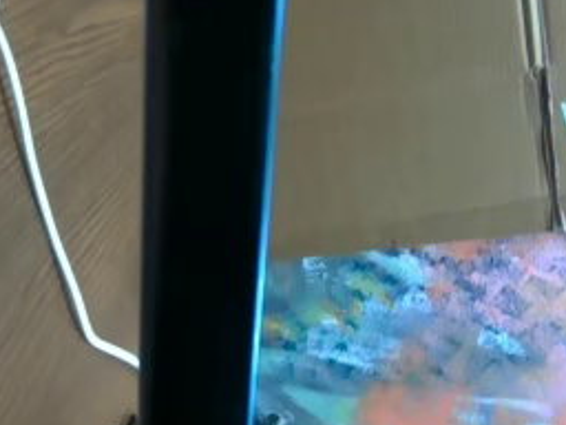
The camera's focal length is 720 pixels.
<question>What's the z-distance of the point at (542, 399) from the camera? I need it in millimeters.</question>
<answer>I'd estimate 1151 millimeters.</answer>
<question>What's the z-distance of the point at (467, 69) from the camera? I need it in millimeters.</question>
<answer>I'd estimate 916 millimeters.</answer>
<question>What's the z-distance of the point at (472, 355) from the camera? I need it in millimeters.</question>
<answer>I'd estimate 1133 millimeters.</answer>
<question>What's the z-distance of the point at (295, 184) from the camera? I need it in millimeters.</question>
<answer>I'd estimate 1017 millimeters.</answer>
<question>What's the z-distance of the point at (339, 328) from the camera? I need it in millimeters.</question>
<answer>I'd estimate 1144 millimeters.</answer>
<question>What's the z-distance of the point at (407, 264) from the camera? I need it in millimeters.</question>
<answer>I'd estimate 1075 millimeters.</answer>
